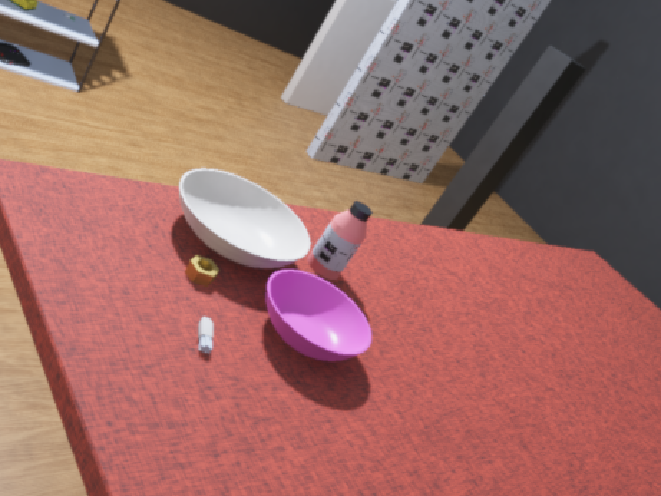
1. Tell me the distance from the viewpoint to the bottle at (340, 241).
943 mm
2. How much distance separates the camera from the bowl at (241, 220)?
957 mm
3. Measure the straight-line distance from point (347, 273) to the bottle at (340, 241).
89 mm
4. Tell me the distance from the viewpoint to point (276, 317).
759 mm
